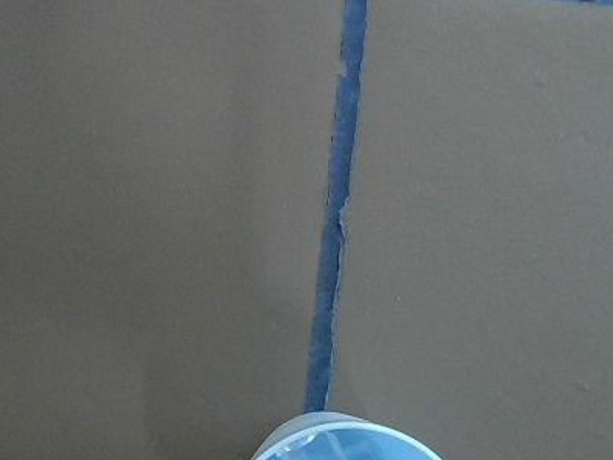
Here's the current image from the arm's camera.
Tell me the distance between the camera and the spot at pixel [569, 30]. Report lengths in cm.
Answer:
approximately 30.2 cm
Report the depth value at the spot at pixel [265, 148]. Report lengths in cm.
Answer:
approximately 29.1 cm
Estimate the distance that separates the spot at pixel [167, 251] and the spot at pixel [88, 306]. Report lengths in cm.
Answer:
approximately 3.8 cm
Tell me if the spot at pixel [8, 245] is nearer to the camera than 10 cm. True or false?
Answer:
false
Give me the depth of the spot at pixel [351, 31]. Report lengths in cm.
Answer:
approximately 29.7 cm
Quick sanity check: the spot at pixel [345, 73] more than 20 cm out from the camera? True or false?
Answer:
true
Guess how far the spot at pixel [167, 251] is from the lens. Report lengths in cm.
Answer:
approximately 28.5 cm
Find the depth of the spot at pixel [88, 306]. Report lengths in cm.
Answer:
approximately 28.2 cm
